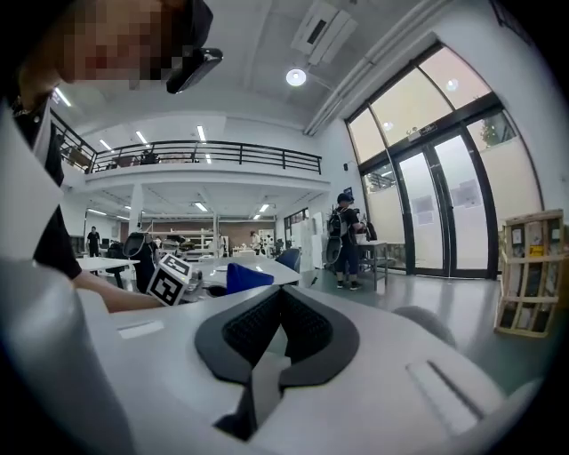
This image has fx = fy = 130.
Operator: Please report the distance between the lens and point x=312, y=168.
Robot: 14.0 feet.
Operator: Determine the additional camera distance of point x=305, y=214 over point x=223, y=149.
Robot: 8.2 feet.
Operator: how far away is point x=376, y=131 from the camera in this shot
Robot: 8.6 feet.
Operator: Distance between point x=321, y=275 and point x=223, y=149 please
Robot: 13.9 feet.
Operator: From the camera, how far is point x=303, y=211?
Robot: 19.3 feet.
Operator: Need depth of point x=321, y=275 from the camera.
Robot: 10.3 feet.
